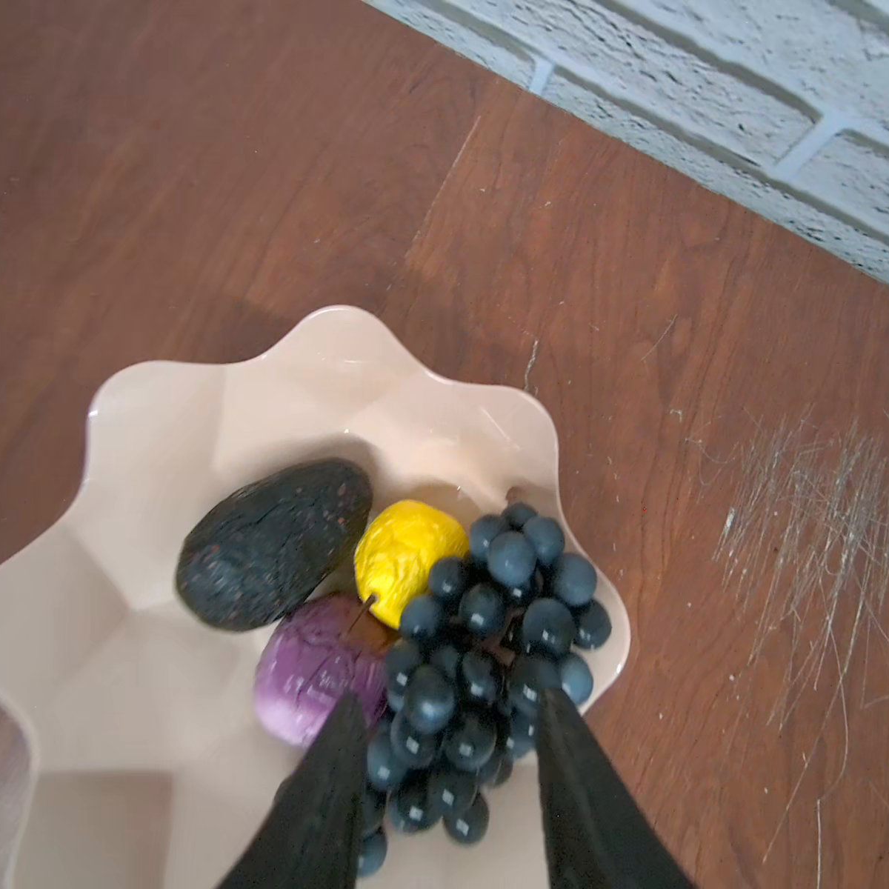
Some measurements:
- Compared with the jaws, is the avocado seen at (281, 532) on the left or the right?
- left
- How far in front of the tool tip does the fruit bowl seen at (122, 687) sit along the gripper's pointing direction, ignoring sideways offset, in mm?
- roughly 90 millimeters
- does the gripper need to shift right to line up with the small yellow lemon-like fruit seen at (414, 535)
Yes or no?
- no
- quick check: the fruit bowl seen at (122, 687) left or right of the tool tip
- left
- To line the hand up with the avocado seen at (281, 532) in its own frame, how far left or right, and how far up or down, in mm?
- left 69 millimeters, down 42 millimeters
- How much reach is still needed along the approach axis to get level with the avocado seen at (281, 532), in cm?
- roughly 11.0 centimeters
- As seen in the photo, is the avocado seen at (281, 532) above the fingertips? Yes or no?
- yes
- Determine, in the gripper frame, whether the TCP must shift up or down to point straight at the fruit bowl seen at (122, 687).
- down
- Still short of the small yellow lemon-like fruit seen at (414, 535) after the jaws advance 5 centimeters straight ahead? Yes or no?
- yes
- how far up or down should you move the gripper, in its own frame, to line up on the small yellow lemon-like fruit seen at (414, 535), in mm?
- down 50 millimeters
